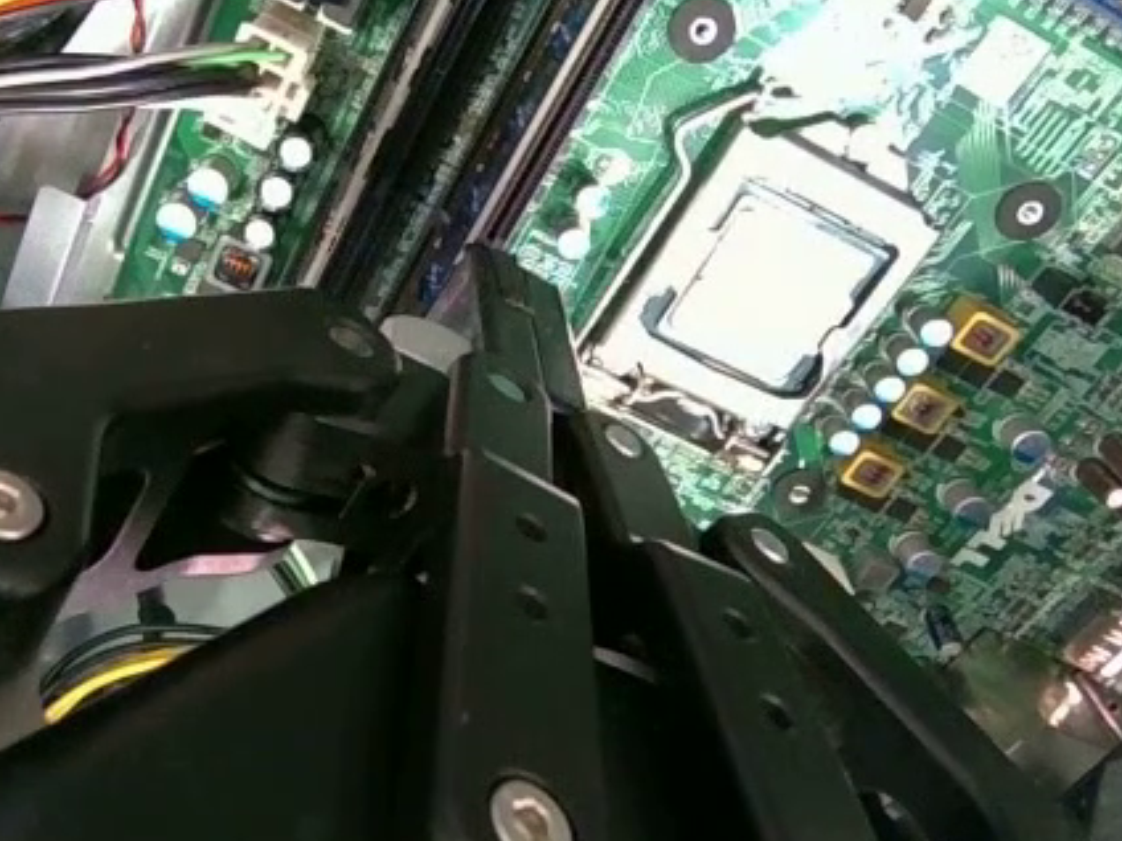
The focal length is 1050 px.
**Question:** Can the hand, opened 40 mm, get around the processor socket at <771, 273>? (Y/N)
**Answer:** N.

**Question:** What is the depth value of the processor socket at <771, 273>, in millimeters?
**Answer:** 205 mm.

